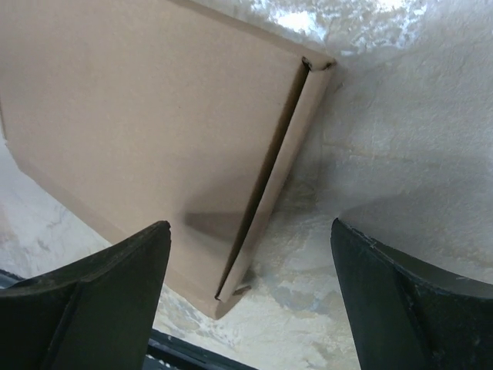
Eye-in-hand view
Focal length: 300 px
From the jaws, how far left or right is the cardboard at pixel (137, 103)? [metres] 0.053 m left
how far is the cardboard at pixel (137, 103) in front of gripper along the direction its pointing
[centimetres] roughly 3.9 cm
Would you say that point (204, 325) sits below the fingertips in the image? yes
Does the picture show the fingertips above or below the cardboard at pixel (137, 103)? below
